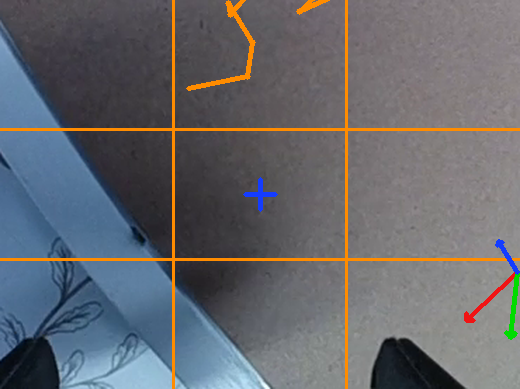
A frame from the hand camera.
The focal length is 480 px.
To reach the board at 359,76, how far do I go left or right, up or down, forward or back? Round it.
Right by 4 cm, up by 4 cm and forward by 8 cm.
